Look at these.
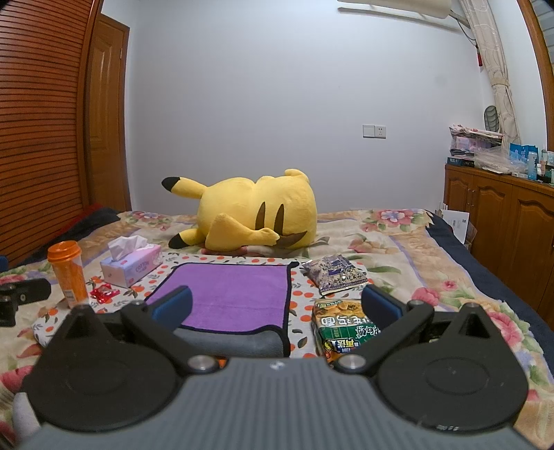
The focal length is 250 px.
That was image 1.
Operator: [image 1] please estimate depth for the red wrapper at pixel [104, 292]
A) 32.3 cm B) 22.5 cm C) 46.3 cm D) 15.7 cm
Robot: C
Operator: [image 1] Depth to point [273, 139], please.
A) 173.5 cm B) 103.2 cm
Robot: A
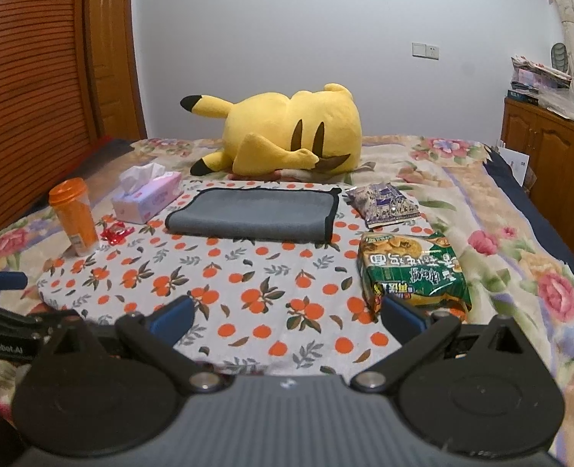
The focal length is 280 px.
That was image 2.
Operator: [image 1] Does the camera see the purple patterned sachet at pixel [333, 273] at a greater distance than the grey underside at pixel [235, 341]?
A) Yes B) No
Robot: A
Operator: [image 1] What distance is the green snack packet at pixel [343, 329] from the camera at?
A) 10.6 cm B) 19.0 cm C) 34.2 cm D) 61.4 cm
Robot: C
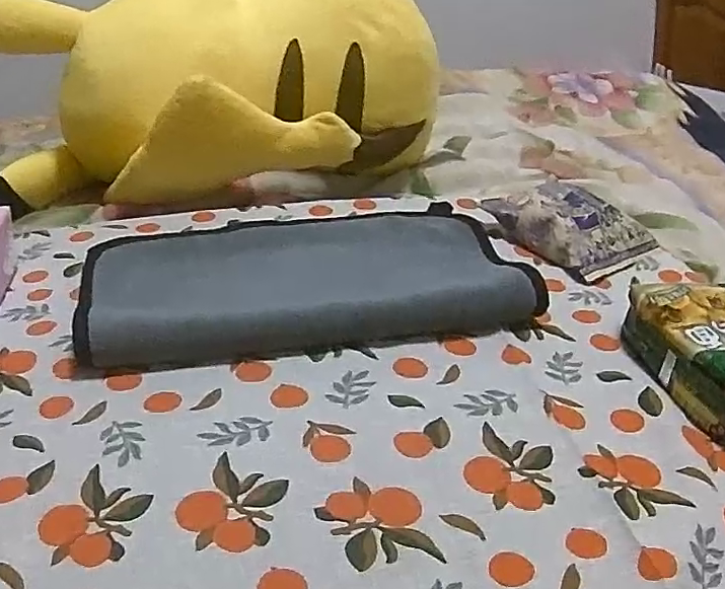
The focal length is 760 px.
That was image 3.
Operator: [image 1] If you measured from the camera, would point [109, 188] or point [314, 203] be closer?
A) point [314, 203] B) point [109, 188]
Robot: A
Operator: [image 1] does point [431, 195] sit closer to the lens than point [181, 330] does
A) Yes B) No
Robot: B
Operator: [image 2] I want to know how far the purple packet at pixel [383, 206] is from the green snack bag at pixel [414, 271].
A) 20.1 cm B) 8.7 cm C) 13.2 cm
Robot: A
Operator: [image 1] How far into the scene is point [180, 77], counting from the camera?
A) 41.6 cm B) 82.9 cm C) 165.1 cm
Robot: C
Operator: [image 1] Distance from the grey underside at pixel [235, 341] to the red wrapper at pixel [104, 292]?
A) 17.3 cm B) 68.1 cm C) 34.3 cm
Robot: C
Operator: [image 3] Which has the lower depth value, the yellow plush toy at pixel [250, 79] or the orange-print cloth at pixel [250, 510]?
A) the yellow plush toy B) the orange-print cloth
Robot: B
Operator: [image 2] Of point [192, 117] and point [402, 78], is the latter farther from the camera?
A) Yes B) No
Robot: B
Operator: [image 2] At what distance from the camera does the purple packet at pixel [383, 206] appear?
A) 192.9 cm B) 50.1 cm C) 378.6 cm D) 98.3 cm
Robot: B
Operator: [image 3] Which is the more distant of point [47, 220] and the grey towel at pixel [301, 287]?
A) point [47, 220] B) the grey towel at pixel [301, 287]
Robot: A
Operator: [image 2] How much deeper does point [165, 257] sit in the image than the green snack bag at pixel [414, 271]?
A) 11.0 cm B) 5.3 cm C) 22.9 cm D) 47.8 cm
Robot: A
